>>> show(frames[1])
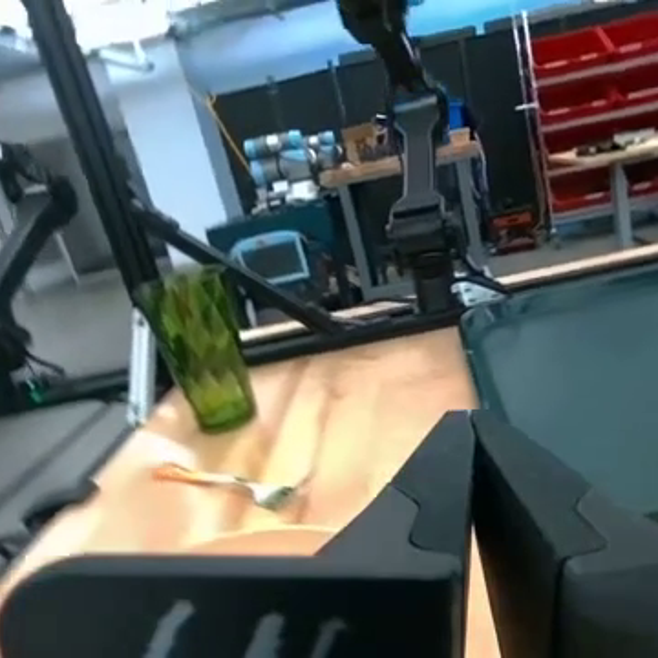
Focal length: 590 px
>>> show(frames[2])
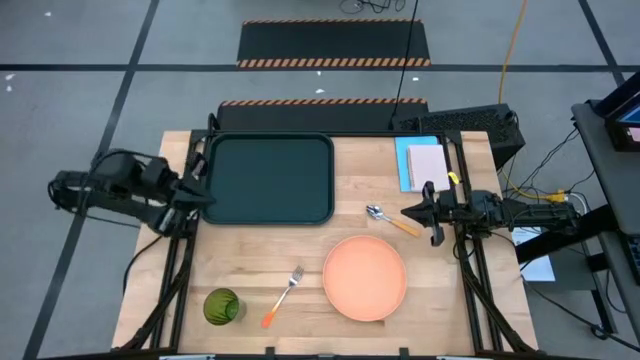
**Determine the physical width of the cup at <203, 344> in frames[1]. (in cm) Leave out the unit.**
7.3

